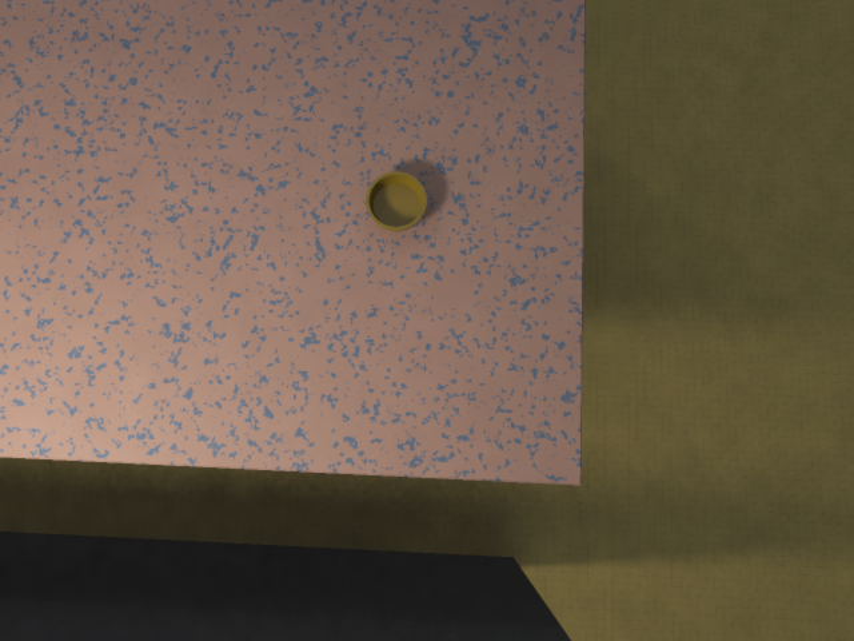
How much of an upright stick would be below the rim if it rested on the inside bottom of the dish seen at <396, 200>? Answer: 18mm
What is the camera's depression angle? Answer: 80°
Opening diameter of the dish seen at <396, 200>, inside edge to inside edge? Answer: 65mm
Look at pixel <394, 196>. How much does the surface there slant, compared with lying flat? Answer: 0°
